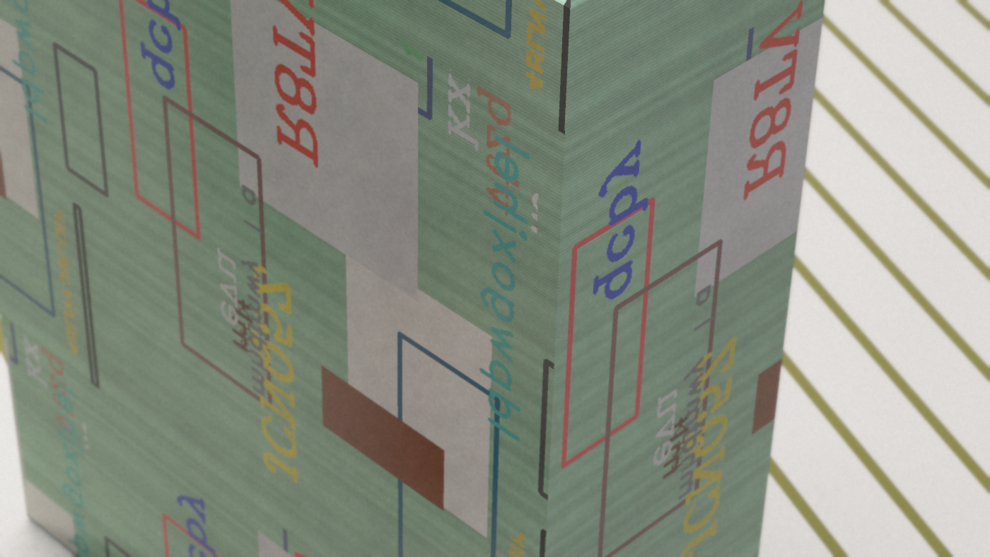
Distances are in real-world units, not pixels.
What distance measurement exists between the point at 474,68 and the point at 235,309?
9.8cm

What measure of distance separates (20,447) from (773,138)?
20.9 centimetres

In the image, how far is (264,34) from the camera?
1.304 feet

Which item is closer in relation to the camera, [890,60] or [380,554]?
[380,554]

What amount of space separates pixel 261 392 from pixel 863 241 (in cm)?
23.2

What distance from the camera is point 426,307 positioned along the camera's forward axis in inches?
15.67

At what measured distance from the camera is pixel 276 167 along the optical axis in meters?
0.412

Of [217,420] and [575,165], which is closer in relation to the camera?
[575,165]

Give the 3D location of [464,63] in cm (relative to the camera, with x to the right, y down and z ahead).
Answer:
(-0.4, -3.1, 36.3)

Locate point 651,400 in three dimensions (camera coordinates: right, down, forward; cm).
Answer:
(2.6, 2.0, 40.6)

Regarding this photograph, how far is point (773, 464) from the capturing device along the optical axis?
1.862ft

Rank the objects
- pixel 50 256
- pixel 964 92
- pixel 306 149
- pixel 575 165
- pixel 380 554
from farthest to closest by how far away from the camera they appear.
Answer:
pixel 964 92 > pixel 50 256 > pixel 380 554 > pixel 306 149 > pixel 575 165

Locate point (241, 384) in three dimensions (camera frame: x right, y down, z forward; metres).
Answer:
(-0.046, 0.019, 0.453)

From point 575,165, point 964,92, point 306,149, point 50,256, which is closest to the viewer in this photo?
point 575,165

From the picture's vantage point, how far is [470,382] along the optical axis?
1.306 ft

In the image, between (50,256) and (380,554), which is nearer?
(380,554)

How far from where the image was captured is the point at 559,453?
1.289 ft

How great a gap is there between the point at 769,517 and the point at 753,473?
4.35 inches

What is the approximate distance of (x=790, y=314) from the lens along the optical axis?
610mm

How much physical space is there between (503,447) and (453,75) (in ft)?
0.218

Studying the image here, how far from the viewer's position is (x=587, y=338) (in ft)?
1.257

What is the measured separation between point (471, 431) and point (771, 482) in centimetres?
17.3

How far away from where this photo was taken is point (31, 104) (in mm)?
464
